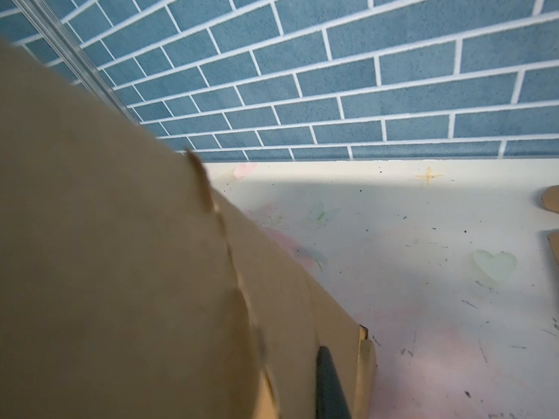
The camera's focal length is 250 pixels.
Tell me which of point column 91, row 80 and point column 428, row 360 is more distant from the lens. point column 91, row 80
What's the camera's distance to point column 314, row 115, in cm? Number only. 41.7
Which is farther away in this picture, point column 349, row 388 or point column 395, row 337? point column 395, row 337
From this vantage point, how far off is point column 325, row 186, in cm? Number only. 37.5
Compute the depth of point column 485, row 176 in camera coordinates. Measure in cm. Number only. 27.1
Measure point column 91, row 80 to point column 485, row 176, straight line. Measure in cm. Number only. 78.9
